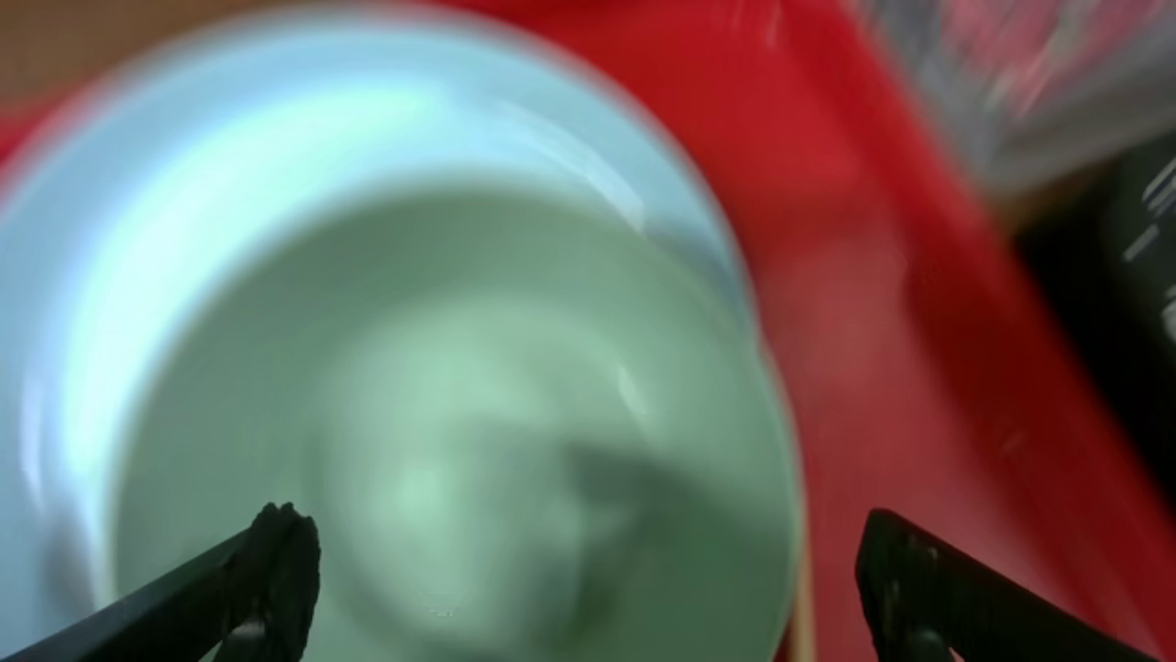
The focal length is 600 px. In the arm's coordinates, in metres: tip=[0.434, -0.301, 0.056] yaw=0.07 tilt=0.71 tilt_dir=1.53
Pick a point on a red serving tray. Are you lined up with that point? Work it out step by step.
Red serving tray: at (958, 429)
Where the gripper would land if lowered straight down: (563, 522)
Error right in the picture: about 0.116 m
Error up in the picture: about 0.025 m
Picture right, in the arm's axes = (cos(yaw), sin(yaw)) = (cos(0.07), sin(0.07)) = (0.998, 0.070)
Picture up, in the arm's axes = (-sin(yaw), cos(yaw)) = (-0.070, 0.998)
Move = error right * picture right + error up * picture up = 0.116 * (0.998, 0.070) + 0.025 * (-0.070, 0.998) = (0.114, 0.033) m
New position = tip + move = (0.434, -0.301) + (0.114, 0.033) = (0.548, -0.268) m
Length of the move = sqrt(0.114^2 + 0.033^2) = 0.119 m
Lined up (within 0.02 m)? 0.119 >= 0.02, so no
